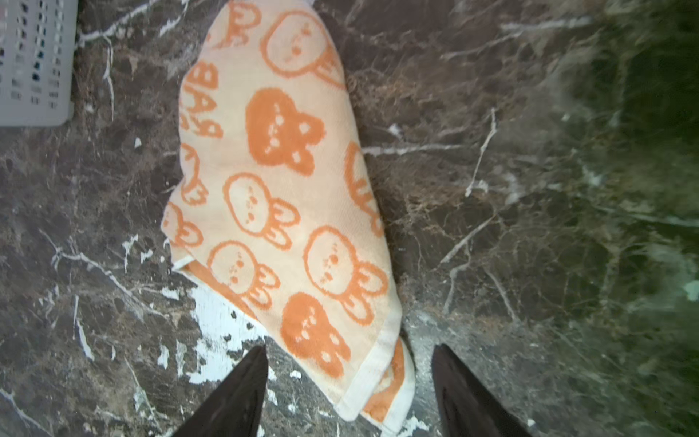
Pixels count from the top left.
Operator: How distant is the spot at pixel (249, 159) from the spot at pixel (405, 141) (inches)?
Robot: Roughly 4.4 inches
Operator: Which object, the spot at pixel (186, 180) or the spot at pixel (571, 136), has more distance to the camera?
Robot: The spot at pixel (186, 180)
Operator: Judge whether the spot at pixel (310, 64) lies more than 10 inches away from the camera.
Robot: No
Operator: How far off is the spot at pixel (405, 141) from whoever took this picture (inches)?
Robot: Roughly 7.0 inches
Operator: In this image, which is closer: the spot at pixel (79, 229) or the spot at pixel (520, 340)?
Robot: The spot at pixel (520, 340)
Operator: How far from the camera would you say the spot at pixel (249, 159) is (inches)?
Robot: Roughly 6.8 inches
